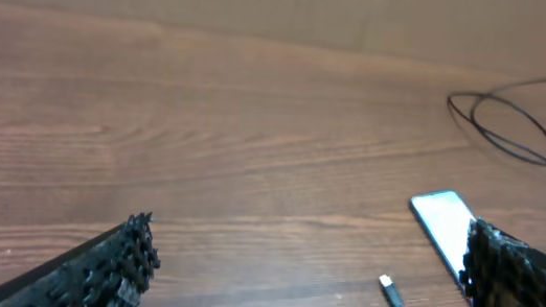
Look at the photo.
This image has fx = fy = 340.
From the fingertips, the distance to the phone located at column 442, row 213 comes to 36 cm.
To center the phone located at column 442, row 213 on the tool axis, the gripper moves 16 cm to the right and 21 cm down.
